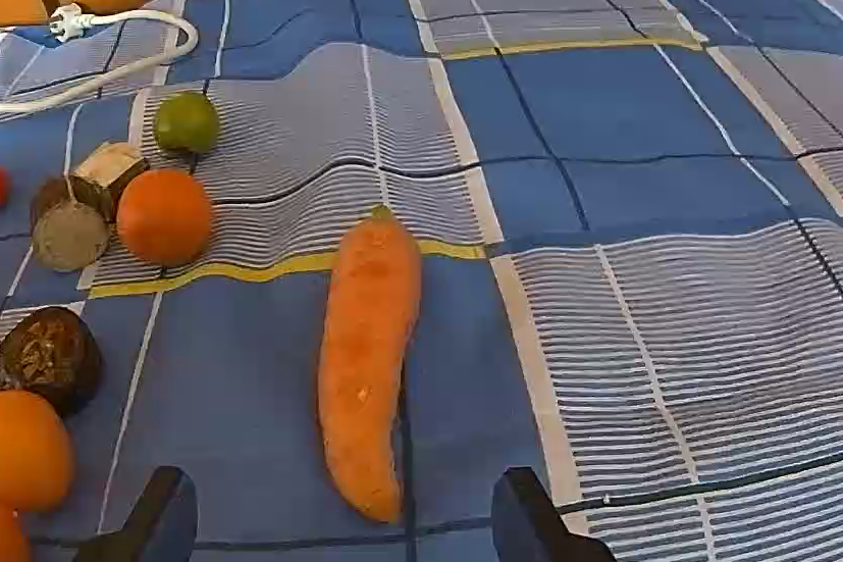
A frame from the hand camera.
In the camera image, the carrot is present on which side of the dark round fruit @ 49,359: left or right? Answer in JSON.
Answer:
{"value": "right"}
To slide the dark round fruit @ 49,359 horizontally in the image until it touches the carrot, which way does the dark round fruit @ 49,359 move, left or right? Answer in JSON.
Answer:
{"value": "right"}
